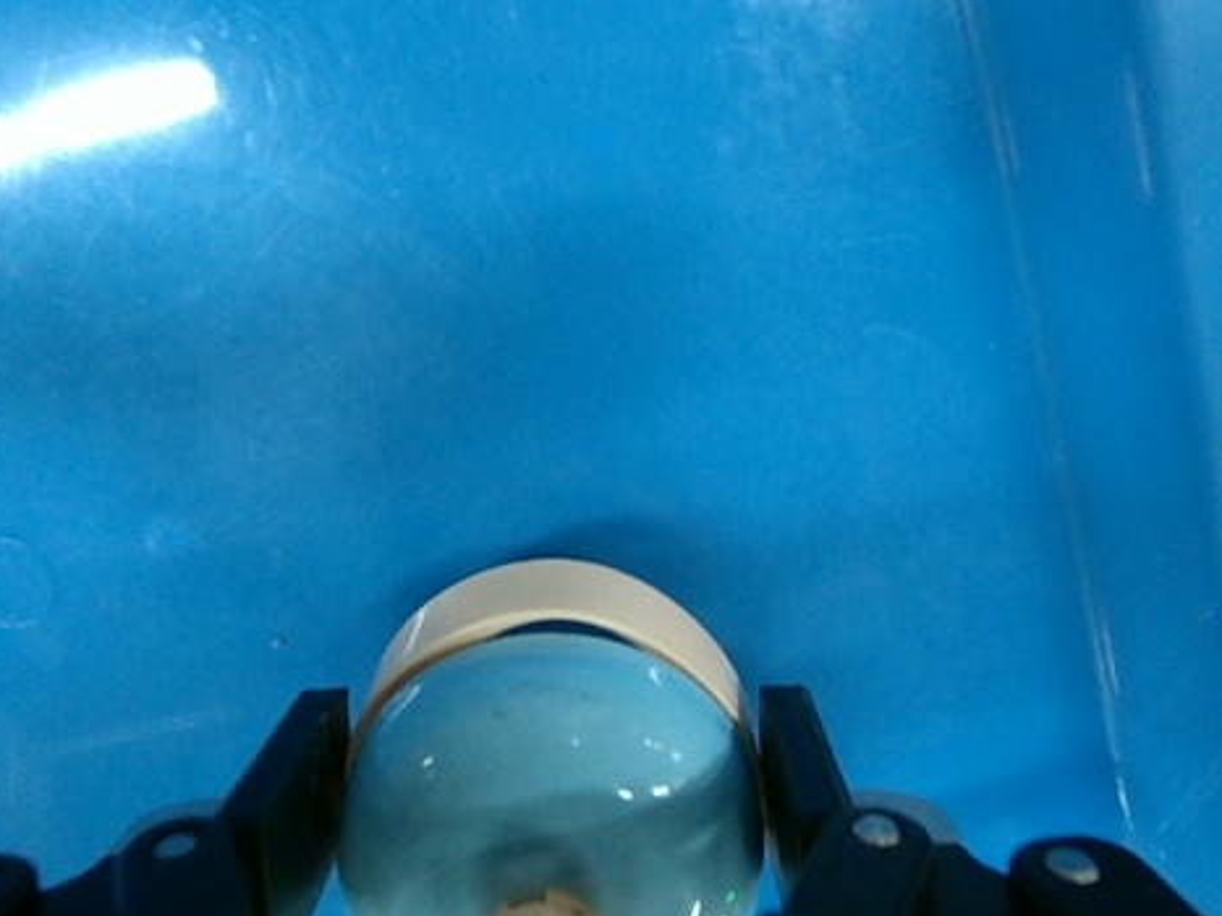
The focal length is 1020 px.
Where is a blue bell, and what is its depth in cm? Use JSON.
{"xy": [556, 786], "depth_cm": 12.0}
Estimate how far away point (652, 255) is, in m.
0.154
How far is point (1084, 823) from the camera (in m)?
0.175
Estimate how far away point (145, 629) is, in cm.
17.1
